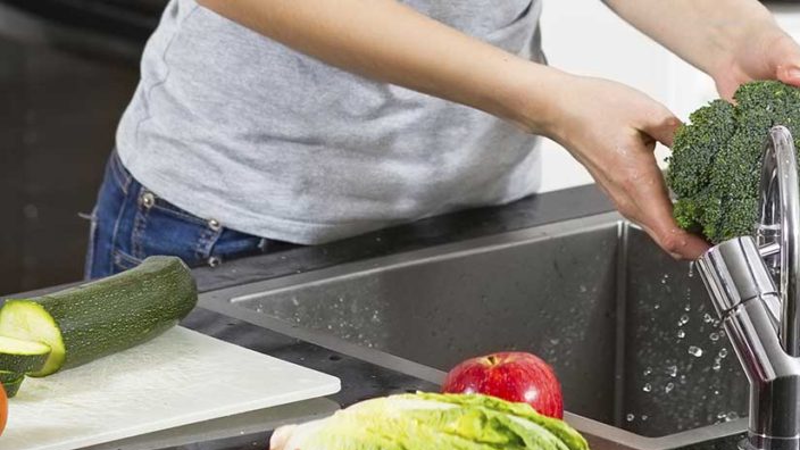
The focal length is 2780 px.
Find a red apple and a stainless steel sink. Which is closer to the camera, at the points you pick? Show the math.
Red apple: at (509, 381), depth ≈ 191.7 cm
Stainless steel sink: at (615, 326), depth ≈ 252.9 cm
Compare the depths: 191.7 < 252.9
Closer to the camera: red apple
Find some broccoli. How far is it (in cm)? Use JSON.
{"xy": [734, 172], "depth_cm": 209.2}
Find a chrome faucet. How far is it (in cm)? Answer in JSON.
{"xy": [769, 311], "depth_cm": 184.8}
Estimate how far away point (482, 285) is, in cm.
241.6
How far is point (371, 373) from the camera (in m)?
2.051
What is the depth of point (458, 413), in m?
1.728
